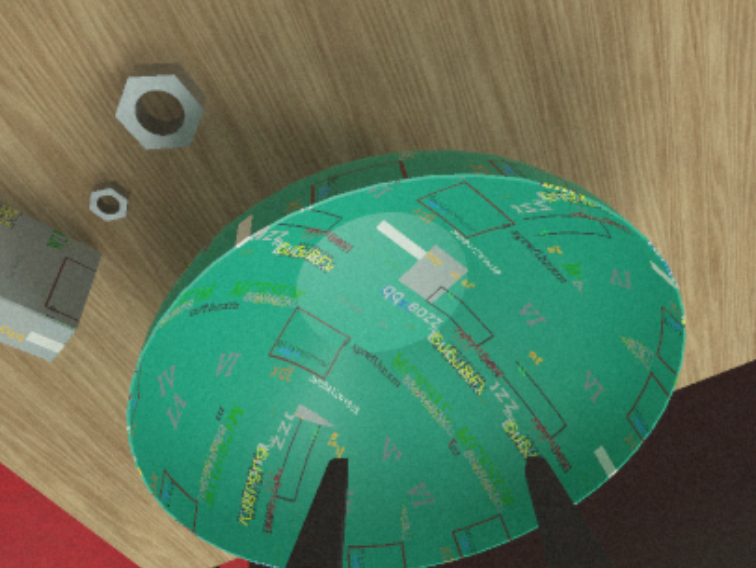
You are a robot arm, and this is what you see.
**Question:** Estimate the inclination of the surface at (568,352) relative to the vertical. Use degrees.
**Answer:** approximately 37 deg

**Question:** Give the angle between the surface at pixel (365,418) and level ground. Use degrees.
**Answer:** approximately 41 deg

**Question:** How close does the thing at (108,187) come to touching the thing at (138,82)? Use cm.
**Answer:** approximately 3.1 centimetres

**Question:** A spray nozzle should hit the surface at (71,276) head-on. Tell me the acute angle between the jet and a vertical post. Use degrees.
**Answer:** approximately 90 deg

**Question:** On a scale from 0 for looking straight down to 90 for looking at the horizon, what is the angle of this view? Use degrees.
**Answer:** approximately 38 deg

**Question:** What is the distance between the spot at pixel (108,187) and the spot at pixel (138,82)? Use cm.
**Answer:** approximately 5.9 centimetres

